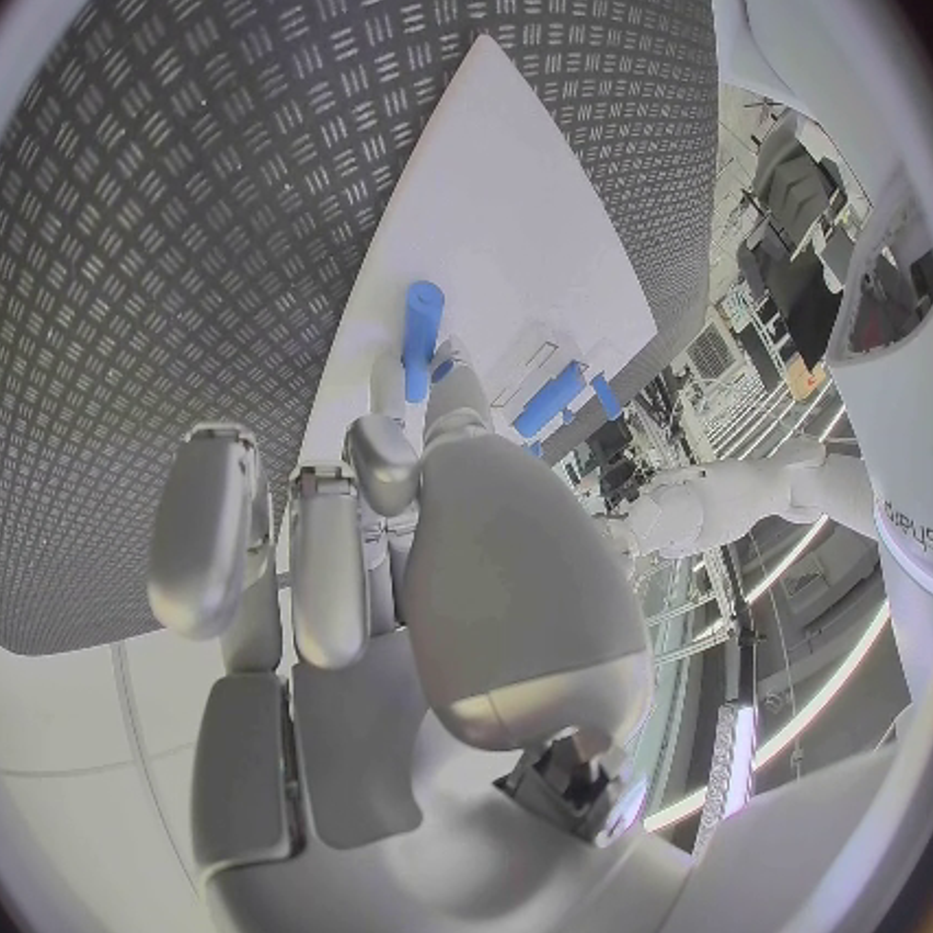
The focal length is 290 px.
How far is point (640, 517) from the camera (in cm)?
37.0
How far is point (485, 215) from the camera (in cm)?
9.4
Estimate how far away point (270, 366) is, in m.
0.103
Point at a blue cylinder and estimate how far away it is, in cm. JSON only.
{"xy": [568, 384], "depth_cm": 19.2}
